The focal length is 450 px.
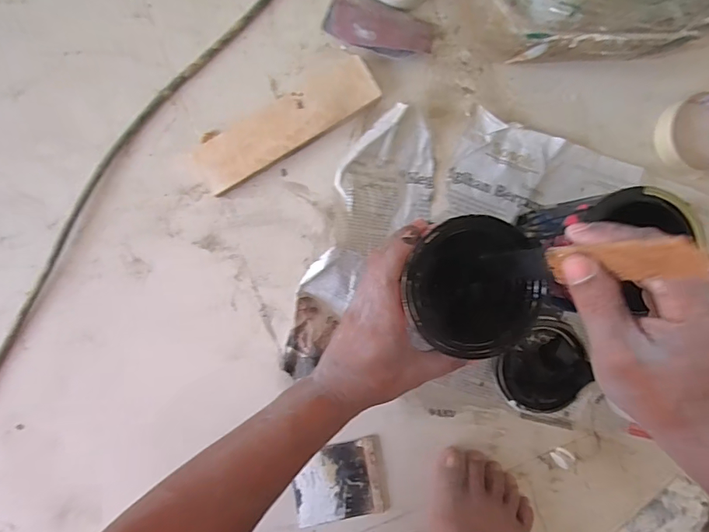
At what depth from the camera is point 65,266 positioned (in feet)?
1.394

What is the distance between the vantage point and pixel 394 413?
0.464 m

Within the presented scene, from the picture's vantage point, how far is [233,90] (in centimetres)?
43.6

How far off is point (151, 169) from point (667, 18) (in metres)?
0.457

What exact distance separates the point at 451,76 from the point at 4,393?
536 millimetres

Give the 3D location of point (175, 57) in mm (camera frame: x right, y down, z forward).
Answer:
(-174, -203, 433)

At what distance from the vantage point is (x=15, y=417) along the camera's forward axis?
43.0cm

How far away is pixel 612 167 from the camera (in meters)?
0.468

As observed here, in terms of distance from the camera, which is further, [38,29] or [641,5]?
[38,29]

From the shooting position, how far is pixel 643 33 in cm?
36.4

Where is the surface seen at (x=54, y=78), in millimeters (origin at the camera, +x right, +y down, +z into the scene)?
(-281, -176, 418)

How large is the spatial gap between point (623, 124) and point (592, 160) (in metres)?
0.051

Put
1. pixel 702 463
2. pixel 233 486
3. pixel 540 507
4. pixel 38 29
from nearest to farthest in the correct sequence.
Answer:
pixel 702 463, pixel 233 486, pixel 38 29, pixel 540 507

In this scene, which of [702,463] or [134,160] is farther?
[134,160]

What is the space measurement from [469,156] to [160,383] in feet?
1.274

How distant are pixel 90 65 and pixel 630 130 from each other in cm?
54.6

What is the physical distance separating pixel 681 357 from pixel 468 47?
357 millimetres

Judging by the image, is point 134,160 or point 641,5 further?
point 134,160

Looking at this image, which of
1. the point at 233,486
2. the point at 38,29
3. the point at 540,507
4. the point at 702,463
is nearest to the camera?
the point at 702,463

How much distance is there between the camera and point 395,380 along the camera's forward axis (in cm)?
35.9

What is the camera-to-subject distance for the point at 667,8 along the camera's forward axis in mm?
327

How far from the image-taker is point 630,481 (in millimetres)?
487

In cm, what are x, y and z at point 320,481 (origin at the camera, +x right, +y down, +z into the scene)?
(-3.5, 22.0, 45.5)
